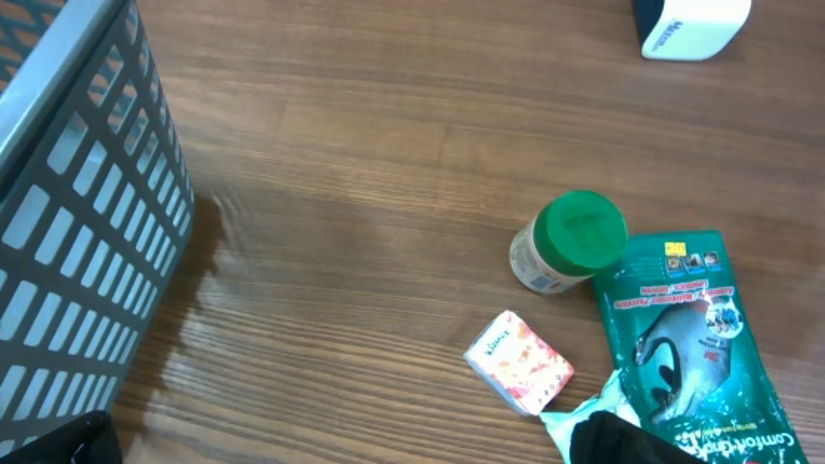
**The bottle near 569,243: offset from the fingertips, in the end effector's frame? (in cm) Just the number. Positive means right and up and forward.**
(16.6, -7.3, 26.8)

